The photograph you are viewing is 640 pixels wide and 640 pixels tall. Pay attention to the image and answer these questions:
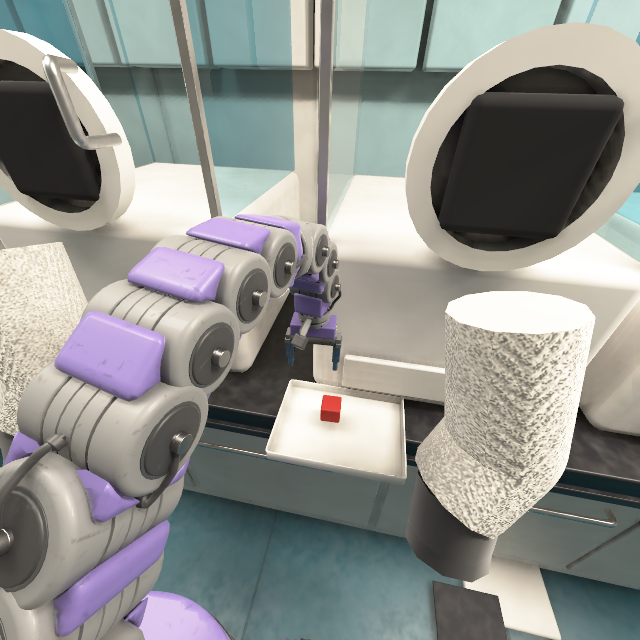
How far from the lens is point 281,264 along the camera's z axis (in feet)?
1.055

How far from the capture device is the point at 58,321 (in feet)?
1.848

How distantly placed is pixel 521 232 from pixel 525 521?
113.3 centimetres

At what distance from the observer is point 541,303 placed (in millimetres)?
438

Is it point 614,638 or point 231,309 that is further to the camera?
point 614,638

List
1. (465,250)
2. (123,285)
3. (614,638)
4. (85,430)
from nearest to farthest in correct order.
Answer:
1. (85,430)
2. (123,285)
3. (465,250)
4. (614,638)

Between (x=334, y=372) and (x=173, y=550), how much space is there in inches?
48.26

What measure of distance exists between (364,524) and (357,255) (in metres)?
1.294

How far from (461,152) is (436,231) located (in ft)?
0.419

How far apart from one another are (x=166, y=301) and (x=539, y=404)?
0.449 metres

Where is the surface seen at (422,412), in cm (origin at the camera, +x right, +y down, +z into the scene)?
(29.8, 26.9, 87.3)

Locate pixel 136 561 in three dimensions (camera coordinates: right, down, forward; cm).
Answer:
(-13.7, 18.1, 22.5)

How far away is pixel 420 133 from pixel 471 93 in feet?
0.255

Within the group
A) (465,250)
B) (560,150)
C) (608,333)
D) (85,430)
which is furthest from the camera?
(608,333)

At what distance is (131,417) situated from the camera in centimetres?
19.3

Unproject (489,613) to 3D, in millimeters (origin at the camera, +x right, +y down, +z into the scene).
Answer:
(666, 1154, 1182)

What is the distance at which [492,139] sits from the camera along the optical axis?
1.446 feet

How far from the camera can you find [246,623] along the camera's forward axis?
1.167 m

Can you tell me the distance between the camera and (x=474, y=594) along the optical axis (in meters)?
1.227

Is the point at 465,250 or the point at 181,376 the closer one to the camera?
the point at 181,376

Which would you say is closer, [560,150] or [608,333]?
[560,150]

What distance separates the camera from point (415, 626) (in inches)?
46.18

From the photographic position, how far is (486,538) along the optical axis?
1.600 feet
